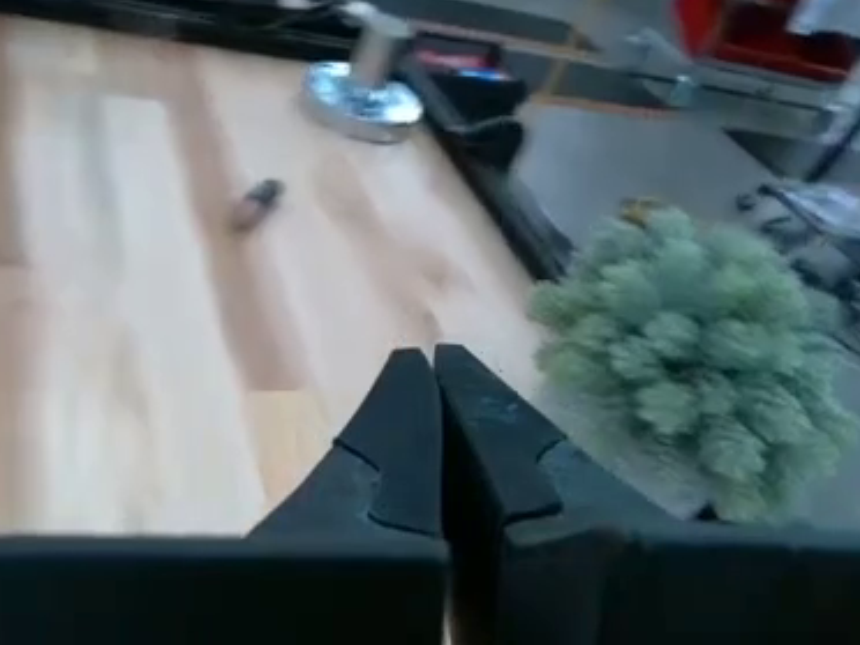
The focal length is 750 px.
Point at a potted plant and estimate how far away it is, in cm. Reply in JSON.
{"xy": [690, 345], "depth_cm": 30.1}
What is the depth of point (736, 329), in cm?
29.9
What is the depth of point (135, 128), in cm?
50.8
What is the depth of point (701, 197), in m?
3.045
